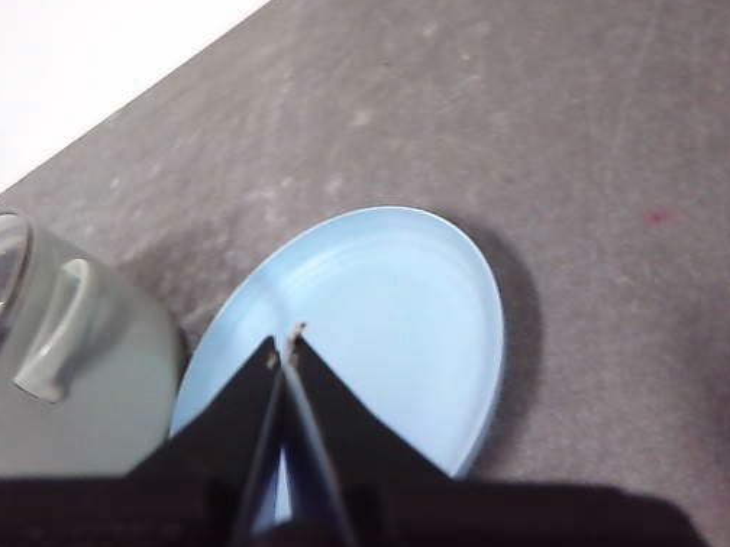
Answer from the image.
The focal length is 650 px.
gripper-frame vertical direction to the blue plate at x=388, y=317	Down.
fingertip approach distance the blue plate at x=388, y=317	19 cm.
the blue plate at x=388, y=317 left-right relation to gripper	Right.
